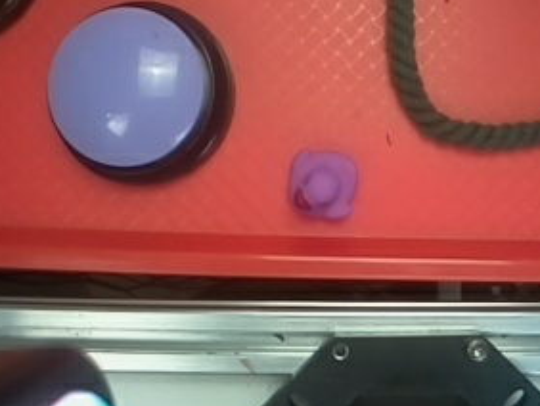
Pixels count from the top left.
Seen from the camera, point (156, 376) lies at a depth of 0.301 meters.
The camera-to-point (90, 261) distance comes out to 0.298 meters.
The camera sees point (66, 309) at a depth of 0.304 meters.
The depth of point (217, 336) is 0.293 meters.
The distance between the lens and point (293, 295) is 0.299 meters.
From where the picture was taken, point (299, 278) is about 0.291 meters away.
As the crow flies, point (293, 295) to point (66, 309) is 0.105 meters.
